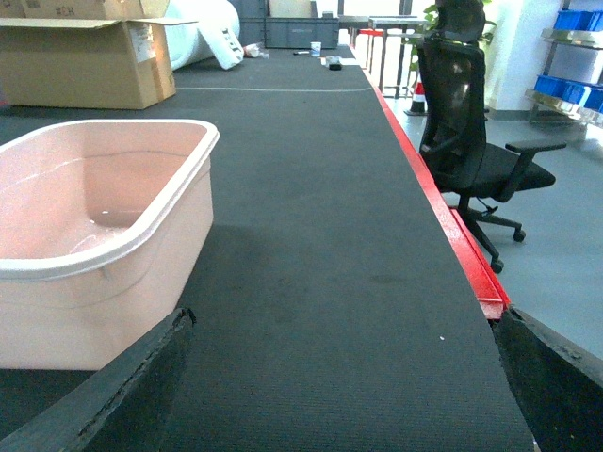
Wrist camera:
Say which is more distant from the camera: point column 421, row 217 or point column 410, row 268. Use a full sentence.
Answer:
Of the pair point column 421, row 217 and point column 410, row 268, the one farther out is point column 421, row 217.
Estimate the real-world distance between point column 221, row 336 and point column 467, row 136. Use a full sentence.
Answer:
The 3D distance between point column 221, row 336 and point column 467, row 136 comes to 147.1 cm.
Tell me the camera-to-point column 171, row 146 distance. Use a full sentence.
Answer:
Measured from the camera, point column 171, row 146 is 51.3 cm away.
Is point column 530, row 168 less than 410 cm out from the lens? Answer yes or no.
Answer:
Yes
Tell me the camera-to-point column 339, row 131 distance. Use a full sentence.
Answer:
Point column 339, row 131 appears at a camera distance of 99.5 cm.
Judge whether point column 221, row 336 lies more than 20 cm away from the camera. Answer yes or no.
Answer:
Yes
